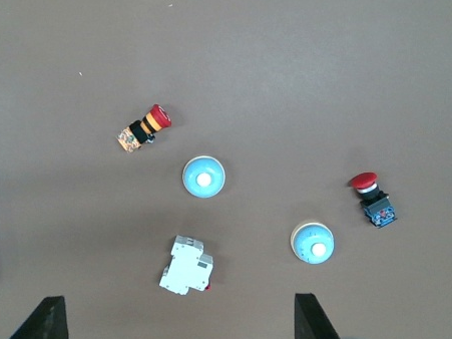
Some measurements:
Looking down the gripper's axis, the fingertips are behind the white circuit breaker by 16 inches.
